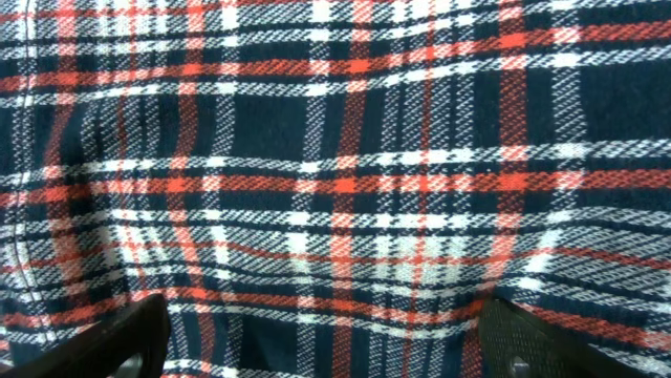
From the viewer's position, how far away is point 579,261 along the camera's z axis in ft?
0.261

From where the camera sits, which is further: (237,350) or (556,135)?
(237,350)

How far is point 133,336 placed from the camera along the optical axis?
0.076 metres

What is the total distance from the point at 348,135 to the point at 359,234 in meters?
0.024

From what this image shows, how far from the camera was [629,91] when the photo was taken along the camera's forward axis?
6.8cm

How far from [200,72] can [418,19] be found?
5.7 centimetres

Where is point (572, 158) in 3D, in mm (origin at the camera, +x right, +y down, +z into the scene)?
(50, -6, 70)

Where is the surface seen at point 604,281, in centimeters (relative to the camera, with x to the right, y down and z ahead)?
(6.4, 2.2, 7.9)

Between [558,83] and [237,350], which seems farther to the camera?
[237,350]

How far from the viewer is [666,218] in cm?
7.0

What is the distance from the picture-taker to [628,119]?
0.068 m

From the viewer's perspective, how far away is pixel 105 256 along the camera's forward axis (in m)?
0.096

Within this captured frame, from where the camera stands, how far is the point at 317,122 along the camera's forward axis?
0.281ft

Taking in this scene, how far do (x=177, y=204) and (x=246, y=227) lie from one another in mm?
20

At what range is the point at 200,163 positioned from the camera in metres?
0.089

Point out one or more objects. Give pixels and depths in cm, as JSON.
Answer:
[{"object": "clothes", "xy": [336, 179], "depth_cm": 8.4}]

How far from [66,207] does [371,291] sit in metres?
0.085

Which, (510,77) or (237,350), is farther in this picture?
(237,350)
